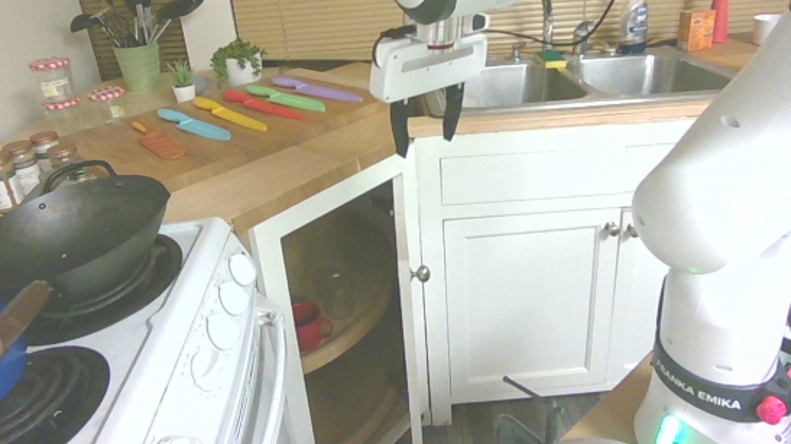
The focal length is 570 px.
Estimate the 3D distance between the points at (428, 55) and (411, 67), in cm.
3.3
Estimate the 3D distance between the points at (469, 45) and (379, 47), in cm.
15.8
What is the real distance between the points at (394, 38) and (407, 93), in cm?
7.9
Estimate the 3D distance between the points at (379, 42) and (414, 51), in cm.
5.3
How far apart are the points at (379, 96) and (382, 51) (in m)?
0.061
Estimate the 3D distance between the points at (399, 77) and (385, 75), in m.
0.025
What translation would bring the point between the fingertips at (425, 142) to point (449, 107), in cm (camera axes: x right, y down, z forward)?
3.6, -5.3, -0.2
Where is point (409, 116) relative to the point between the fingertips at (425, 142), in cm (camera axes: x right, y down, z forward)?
-2.6, -3.8, -5.8
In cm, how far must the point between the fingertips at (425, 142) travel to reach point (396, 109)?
9.2
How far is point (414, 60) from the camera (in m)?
0.787
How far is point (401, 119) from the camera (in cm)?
82.3
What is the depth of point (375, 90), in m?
0.781
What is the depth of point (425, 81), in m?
0.812
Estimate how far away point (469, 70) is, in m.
0.860
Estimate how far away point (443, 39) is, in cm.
77.3
